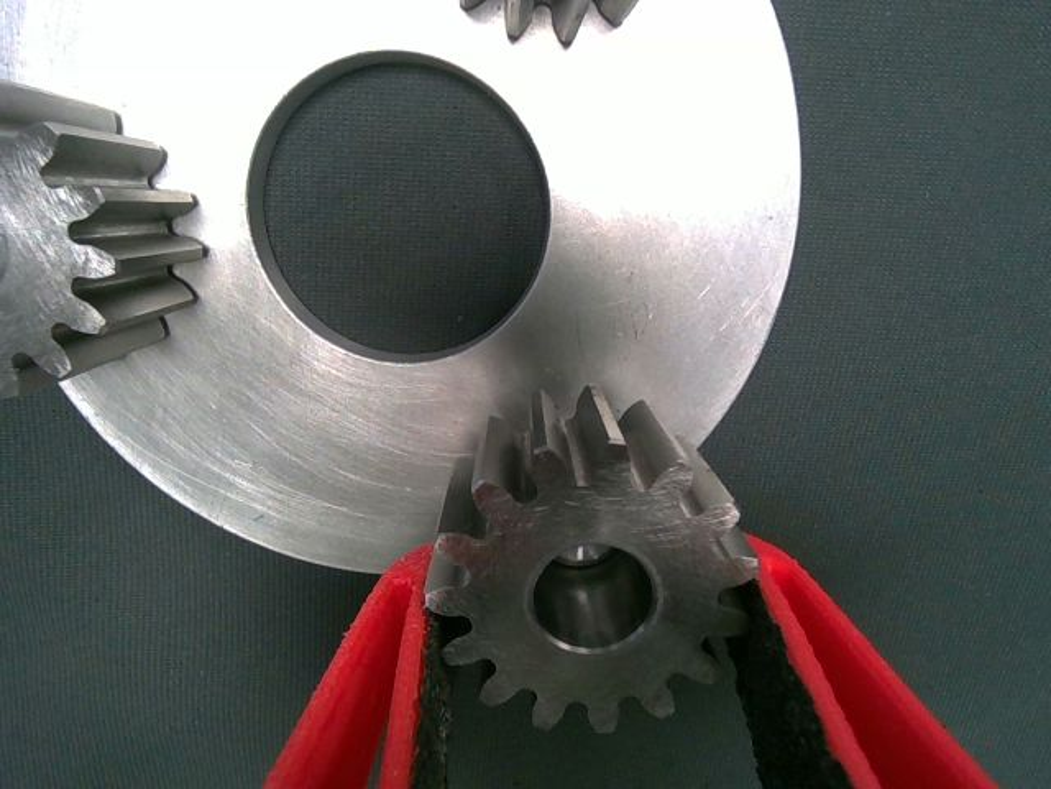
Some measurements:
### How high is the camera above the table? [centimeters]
11.6

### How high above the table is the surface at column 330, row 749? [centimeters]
6.7

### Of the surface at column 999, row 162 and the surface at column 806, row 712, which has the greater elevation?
surface at column 806, row 712

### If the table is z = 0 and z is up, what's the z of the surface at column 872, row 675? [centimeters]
6.4

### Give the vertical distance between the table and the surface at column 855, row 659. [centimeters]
6.2

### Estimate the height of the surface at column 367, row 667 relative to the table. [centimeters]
5.8

